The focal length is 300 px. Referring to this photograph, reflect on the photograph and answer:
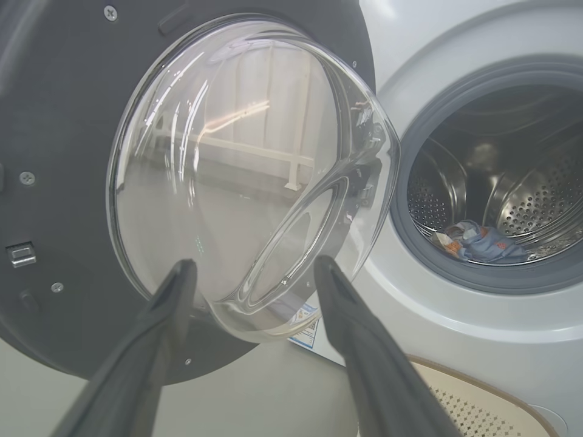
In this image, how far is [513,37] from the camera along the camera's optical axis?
0.367 metres

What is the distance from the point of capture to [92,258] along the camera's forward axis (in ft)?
0.589

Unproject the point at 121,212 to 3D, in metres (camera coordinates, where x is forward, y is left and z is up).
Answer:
(0.183, 0.112, 0.004)

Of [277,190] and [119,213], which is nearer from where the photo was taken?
[119,213]

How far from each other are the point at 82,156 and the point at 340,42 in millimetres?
269

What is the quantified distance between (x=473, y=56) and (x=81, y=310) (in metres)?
0.508

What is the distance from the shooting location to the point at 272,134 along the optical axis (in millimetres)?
243

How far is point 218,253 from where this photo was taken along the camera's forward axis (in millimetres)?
237

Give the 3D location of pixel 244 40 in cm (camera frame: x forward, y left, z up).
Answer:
(19.8, 3.3, 12.4)

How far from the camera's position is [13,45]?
0.393 ft

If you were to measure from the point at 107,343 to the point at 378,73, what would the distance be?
451 mm

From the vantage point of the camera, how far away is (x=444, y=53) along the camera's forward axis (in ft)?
1.317

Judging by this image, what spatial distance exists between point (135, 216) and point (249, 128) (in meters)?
0.105

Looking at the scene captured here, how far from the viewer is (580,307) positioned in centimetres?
44.5

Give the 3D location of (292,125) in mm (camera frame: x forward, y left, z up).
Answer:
(256, 0, 80)

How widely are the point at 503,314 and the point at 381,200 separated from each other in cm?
32.8

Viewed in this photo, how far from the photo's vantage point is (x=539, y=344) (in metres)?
0.468

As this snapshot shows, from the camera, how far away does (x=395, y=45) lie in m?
0.401

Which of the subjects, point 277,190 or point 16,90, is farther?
point 277,190

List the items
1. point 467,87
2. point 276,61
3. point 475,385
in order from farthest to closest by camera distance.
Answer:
point 475,385, point 467,87, point 276,61

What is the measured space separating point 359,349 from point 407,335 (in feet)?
1.817

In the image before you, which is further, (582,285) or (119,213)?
(582,285)

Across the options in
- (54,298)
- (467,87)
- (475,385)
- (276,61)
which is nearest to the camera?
(54,298)
